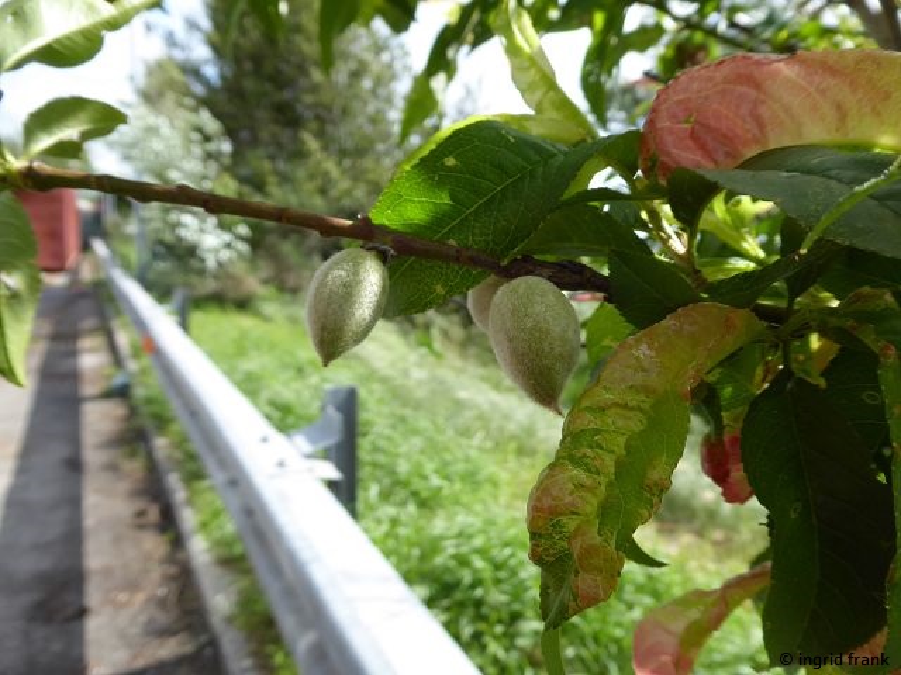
Q: Is the green leaf at [622, 453] more than 1 centimetre in width? True or false?
A: true
Q: Depth reading at the green leaf at [622, 453], in cm?
A: 26.1 centimetres
Q: Jaw opening for the unripe almond fruit at [535, 338], in cm?
A: 2.0 centimetres
Q: Measure the unripe almond fruit at [535, 338] for me, longest side. Measure in cm.
A: 3.2 centimetres
Q: How much distance lies between the green leaf at [622, 453] and the unripe almond fruit at [535, 338], point to point, in cm?
A: 3.4 centimetres
